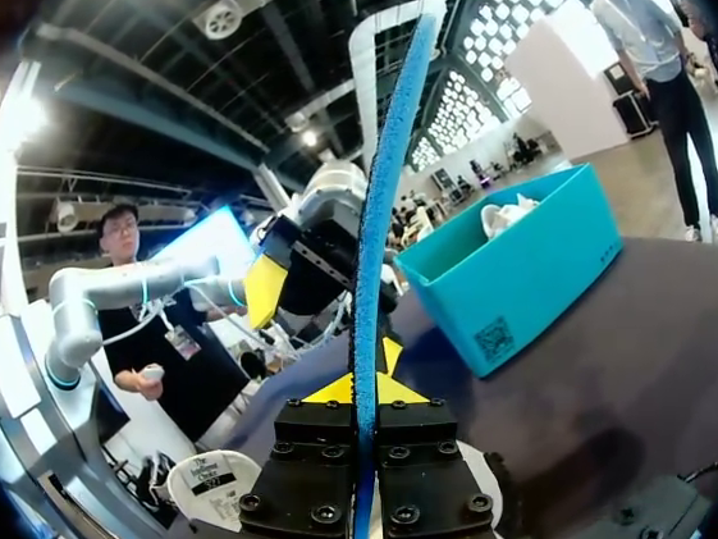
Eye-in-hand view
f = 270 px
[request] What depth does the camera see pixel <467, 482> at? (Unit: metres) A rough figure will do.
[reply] 0.05 metres.
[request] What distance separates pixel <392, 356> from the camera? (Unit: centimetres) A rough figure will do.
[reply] 20 centimetres.
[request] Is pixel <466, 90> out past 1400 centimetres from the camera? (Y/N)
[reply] N.
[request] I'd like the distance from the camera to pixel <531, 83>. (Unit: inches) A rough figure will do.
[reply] 147 inches.
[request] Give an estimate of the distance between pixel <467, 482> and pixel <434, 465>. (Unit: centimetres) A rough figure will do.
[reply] 1 centimetre.
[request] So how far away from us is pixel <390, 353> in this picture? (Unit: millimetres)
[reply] 197 millimetres.
